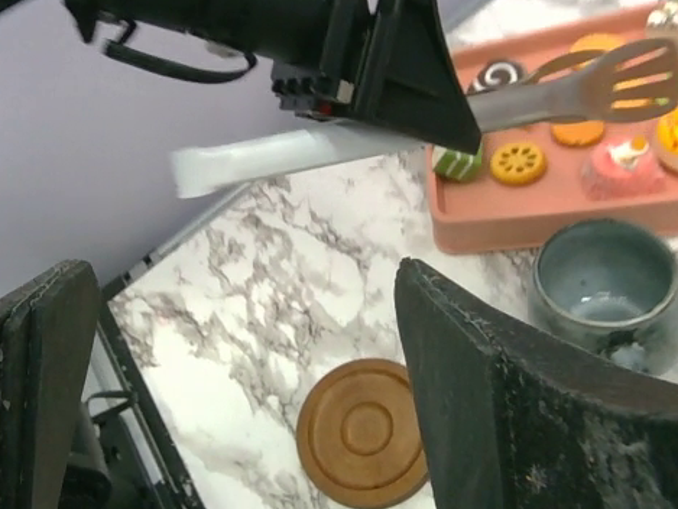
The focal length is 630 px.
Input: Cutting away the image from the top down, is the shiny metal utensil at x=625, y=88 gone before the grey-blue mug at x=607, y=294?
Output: yes
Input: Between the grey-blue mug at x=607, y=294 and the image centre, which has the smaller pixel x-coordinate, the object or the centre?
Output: the centre
